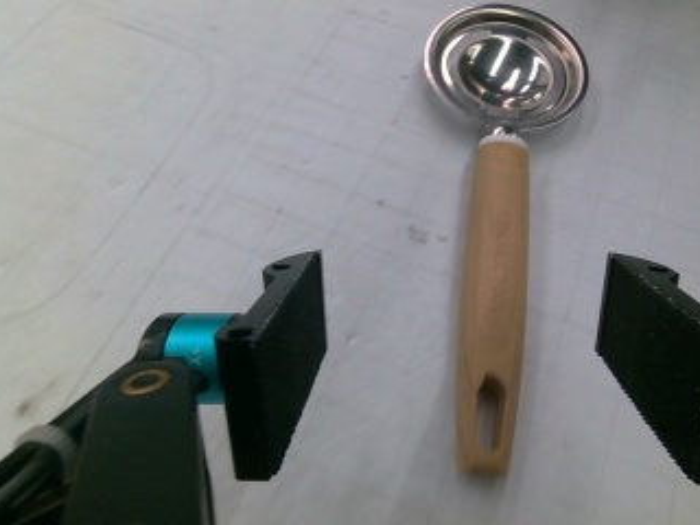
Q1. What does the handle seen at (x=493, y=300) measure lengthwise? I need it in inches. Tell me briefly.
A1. Looks like 4.8 in.

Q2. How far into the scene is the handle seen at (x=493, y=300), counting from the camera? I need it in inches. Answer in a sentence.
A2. It's about 6.4 in away.

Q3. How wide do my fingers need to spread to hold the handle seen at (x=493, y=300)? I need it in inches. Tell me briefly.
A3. Something like 0.9 in.

